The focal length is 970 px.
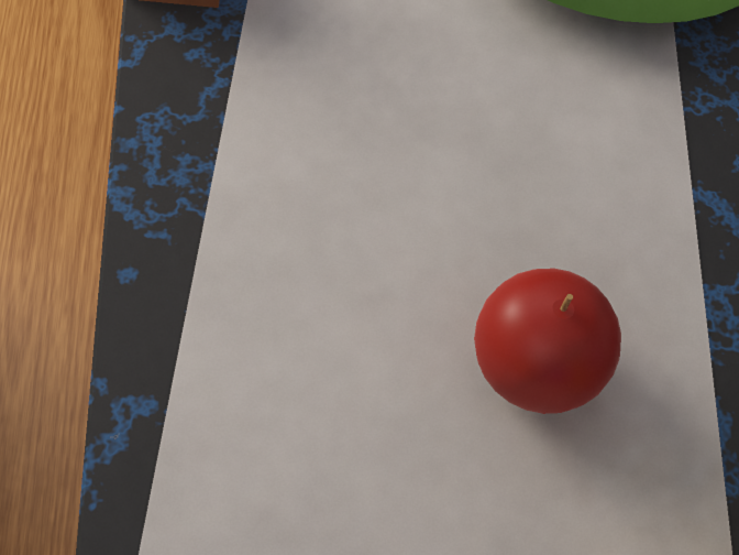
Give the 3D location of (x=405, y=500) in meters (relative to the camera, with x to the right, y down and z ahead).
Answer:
(0.015, 0.092, 0.402)

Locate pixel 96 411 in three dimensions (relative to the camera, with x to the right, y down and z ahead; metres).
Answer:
(-0.115, 0.056, 0.412)

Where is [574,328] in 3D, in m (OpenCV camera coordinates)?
(0.082, 0.020, 0.384)

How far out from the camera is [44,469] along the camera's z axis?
101.7cm

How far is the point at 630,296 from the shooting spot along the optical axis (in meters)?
0.459

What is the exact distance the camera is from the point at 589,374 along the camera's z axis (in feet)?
1.269

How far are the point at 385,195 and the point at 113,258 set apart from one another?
133mm

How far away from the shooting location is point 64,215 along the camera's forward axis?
117.3 centimetres

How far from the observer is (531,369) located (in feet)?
1.263

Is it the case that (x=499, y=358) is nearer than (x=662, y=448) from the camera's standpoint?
Yes

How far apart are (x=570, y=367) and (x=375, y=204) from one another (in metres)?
0.140

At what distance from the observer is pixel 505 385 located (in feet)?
1.302

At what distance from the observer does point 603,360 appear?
388mm

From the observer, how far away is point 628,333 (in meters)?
0.449

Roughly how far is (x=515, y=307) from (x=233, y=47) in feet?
0.747

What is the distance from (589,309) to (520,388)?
0.139 feet

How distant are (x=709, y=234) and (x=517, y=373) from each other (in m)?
0.157

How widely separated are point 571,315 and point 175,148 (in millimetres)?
217

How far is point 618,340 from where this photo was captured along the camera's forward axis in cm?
39.7
